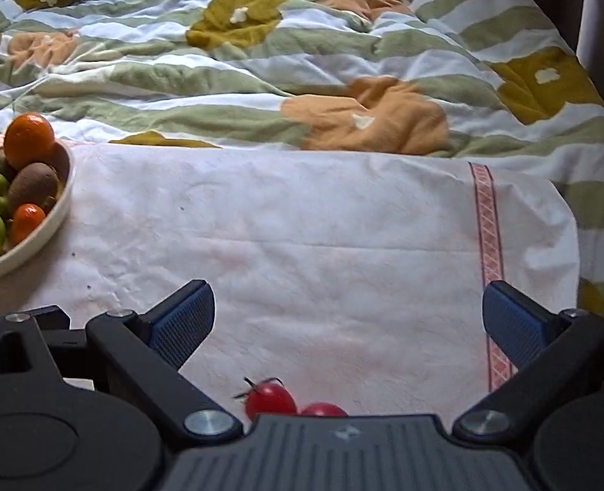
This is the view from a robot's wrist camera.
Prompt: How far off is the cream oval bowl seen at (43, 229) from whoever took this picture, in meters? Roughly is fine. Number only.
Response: 0.37

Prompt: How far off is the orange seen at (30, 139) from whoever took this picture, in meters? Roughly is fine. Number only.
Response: 0.41

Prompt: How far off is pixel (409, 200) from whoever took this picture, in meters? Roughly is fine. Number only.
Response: 0.40

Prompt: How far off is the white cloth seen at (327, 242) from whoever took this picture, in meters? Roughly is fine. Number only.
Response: 0.38

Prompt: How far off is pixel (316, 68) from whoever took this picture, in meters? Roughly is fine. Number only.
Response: 0.84

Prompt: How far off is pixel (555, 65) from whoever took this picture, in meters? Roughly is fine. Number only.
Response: 0.77

